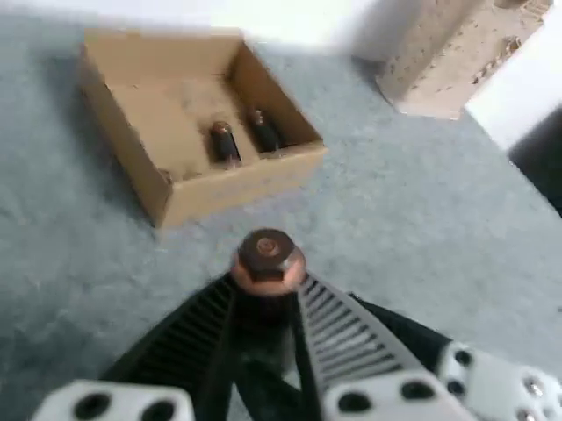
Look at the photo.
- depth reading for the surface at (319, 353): 88 mm
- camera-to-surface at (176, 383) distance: 83 mm
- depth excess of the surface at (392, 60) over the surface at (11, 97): 289 mm
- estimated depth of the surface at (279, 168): 299 mm
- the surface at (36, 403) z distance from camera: 190 mm
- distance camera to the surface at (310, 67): 485 mm
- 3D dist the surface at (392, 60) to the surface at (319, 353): 567 mm
